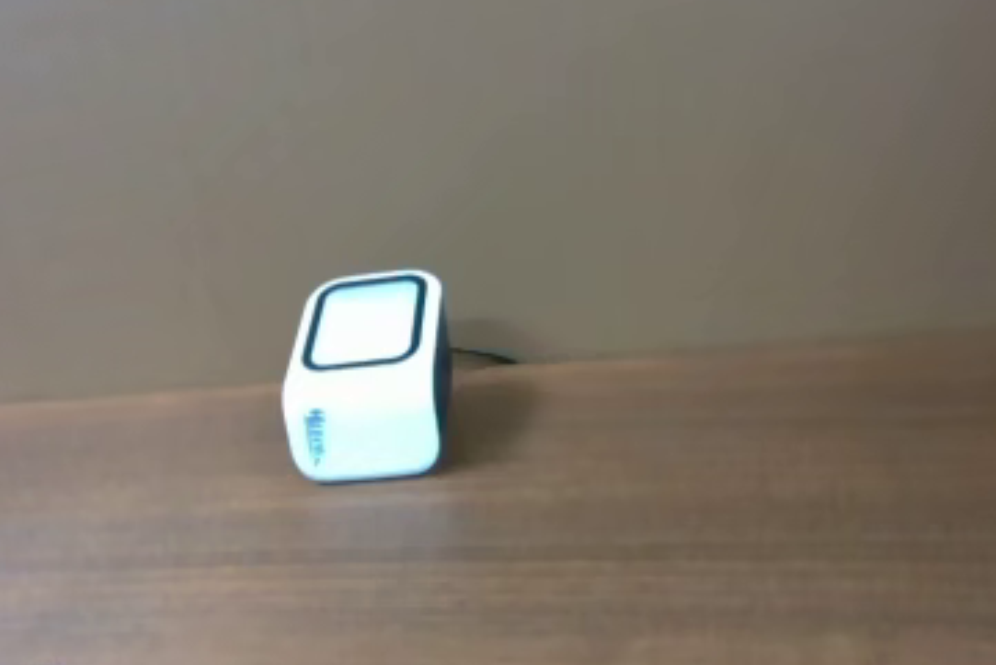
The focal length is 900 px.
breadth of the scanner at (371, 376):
9.4 centimetres.
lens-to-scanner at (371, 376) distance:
50.4 centimetres.
